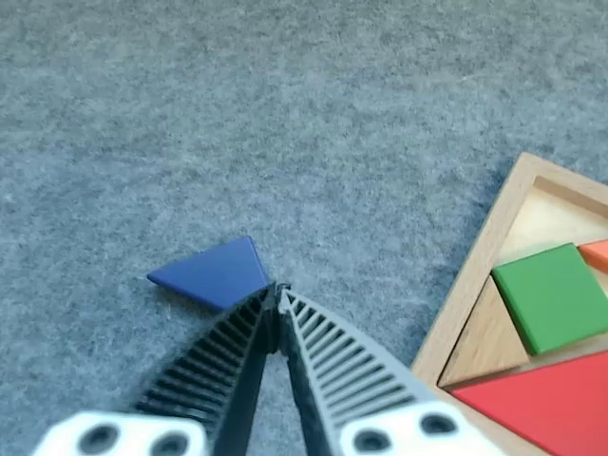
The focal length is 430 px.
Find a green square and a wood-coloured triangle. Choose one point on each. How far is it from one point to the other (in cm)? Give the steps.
Green square: pixel (551, 297), depth: about 16.4 cm
Wood-coloured triangle: pixel (484, 338), depth: about 16.2 cm
Gap across the image: about 3.0 cm
Depth gap = 16.4 - 16.2 = 0.2 cm
Total distance = sqrt(gap across the image^2 + depth gap^2) = sqrt(3.0^2 + 0.2^2) = 3.0 cm
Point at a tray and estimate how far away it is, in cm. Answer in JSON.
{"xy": [472, 275], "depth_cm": 17.2}
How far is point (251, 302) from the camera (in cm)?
11.9
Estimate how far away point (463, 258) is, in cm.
18.5
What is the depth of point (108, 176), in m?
0.216
